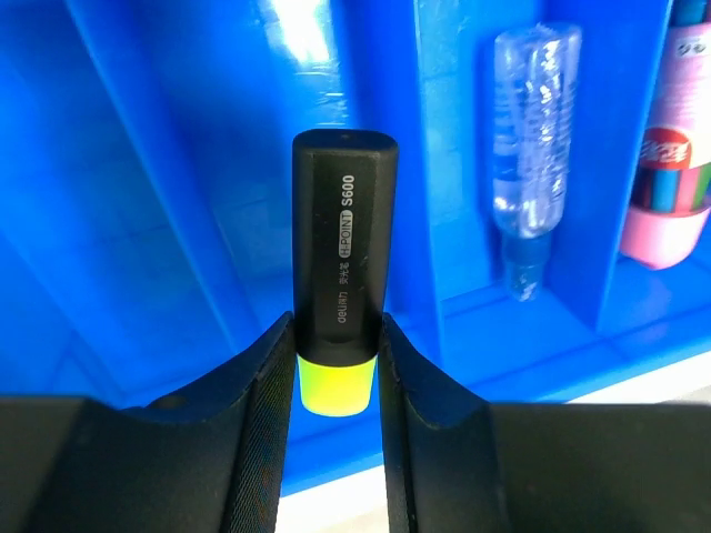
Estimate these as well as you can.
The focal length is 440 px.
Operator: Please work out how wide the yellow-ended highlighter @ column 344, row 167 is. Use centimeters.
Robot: 2.7 centimeters
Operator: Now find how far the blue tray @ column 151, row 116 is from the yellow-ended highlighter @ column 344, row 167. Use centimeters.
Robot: 7.7 centimeters
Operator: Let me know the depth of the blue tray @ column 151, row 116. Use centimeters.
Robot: 14.1 centimeters
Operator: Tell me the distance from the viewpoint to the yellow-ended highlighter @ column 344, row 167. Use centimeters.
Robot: 10.8 centimeters
